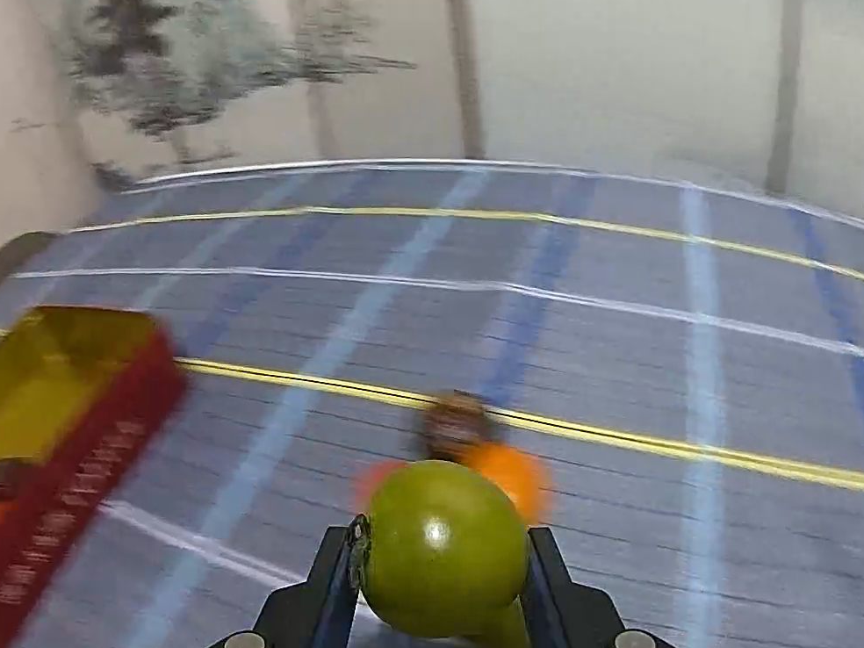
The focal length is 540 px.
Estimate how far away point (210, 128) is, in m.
1.222
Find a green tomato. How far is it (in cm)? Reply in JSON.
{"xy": [447, 558], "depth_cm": 9.8}
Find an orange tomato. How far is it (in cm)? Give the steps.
Pixel: (515, 471)
Opposite edges: (482, 443), (545, 505)
Size in the image = √((545 − 482)² + (505 − 443)²) = 88 px
Actual size ≈ 3.4 cm
Depth = focal length × actual size / size in the image = 540 × 3.4 / 88 = 20.9 cm
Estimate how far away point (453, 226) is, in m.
0.412
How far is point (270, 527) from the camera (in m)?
0.227
